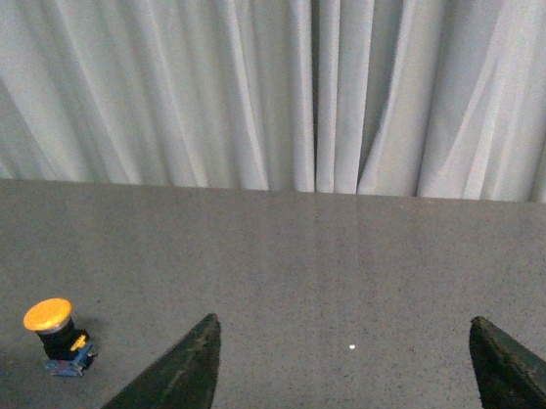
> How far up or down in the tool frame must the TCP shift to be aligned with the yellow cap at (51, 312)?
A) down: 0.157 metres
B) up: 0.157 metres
A
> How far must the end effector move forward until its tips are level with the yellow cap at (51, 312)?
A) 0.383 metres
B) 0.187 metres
B
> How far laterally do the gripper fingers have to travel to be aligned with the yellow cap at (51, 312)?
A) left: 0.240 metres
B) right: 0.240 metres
A
